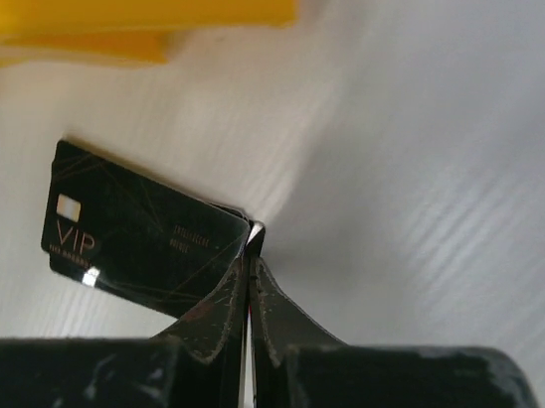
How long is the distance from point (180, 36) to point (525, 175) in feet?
0.398

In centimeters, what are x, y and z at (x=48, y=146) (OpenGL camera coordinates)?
(-9.3, 2.4, -15.8)

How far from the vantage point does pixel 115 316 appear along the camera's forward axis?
0.173 m

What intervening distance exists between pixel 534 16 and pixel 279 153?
83 mm

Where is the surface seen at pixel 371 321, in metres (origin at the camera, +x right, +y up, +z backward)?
(0.037, -0.044, -0.146)

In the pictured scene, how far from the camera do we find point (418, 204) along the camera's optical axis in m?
0.131

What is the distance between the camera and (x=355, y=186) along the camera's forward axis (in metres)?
0.134

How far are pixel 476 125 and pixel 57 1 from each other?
11.5 cm

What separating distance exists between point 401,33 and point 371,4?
0.013 m

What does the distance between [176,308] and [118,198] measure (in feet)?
0.171

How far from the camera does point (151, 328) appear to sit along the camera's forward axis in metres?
0.170

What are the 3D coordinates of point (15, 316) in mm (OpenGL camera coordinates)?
(-130, -57, -189)

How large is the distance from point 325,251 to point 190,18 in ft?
0.296

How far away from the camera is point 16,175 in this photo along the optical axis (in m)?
0.166

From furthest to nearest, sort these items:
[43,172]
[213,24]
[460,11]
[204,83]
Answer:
[43,172]
[204,83]
[460,11]
[213,24]

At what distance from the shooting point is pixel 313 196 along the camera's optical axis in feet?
0.455

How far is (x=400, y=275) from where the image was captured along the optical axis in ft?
0.455

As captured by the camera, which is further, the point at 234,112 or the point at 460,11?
the point at 234,112

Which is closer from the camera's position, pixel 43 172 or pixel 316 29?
pixel 316 29

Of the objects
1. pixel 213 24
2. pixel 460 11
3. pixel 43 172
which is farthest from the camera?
pixel 43 172

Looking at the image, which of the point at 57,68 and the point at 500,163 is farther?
the point at 57,68

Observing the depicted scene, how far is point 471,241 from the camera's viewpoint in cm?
13.0

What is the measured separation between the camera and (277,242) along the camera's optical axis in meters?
0.146
